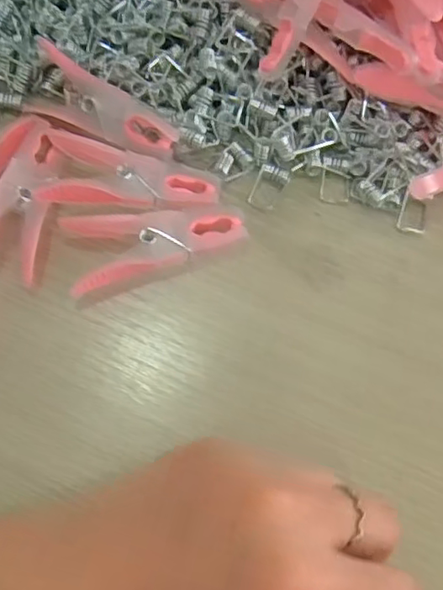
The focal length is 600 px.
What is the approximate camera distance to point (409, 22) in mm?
269

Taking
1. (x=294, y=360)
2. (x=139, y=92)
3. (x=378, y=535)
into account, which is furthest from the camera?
(x=139, y=92)

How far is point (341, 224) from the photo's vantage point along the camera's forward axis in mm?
279

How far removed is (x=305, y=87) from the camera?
0.296 meters

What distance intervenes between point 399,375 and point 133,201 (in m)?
0.137

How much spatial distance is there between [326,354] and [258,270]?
4.7 centimetres

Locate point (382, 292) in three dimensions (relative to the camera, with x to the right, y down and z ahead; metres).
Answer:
(0.071, -0.001, 0.265)

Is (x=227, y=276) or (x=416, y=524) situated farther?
(x=227, y=276)

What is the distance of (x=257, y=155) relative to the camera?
0.943ft

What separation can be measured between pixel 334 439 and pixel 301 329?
1.91 inches

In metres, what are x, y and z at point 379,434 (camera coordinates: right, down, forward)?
(0.063, 0.056, 0.240)

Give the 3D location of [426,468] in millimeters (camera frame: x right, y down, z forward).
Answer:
(81, 68, 235)

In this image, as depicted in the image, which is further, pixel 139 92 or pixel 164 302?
pixel 139 92

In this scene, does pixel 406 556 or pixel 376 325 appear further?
pixel 376 325

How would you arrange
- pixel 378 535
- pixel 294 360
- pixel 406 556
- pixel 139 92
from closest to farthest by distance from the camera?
1. pixel 378 535
2. pixel 406 556
3. pixel 294 360
4. pixel 139 92

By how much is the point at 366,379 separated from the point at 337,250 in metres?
0.060

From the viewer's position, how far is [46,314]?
0.846 feet

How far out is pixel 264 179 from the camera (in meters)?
0.286

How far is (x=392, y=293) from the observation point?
0.868 feet

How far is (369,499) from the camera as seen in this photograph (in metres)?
0.185

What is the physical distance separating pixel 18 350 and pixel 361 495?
15.0cm

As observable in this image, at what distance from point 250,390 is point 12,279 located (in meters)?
0.114

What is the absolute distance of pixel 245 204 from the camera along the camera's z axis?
0.280 m
